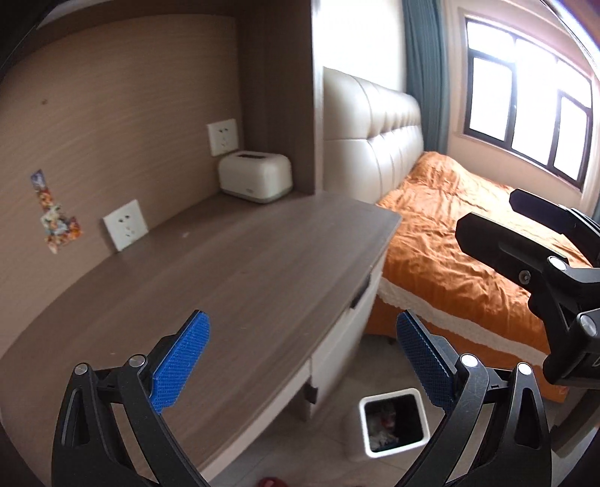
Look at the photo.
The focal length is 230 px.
(1) what is distance of the white toaster-like box at 256,177 to the camera
Report lengths in centimeters.
Solution: ~46.8cm
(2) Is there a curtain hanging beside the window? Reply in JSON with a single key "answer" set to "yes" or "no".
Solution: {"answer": "yes"}
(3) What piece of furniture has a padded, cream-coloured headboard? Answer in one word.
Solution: Bed
(4) So how far away from us is the white square trash bin at 394,423 in this picture, in centimeters?
Solution: ~64.1cm
(5) What's the depth to the wooden desk at 233,270, in centimeters?
Solution: ~33.9cm
(6) Report the point-to-point distance between the white toaster-like box at 256,177 and the wooden desk at 233,270. Report lengths in centimeters.
Solution: ~22.8cm
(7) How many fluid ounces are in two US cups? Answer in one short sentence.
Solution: There are 16 US fluid ounces in two US cups.
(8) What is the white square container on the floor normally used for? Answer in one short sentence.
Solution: It is normally used for collecting trash.
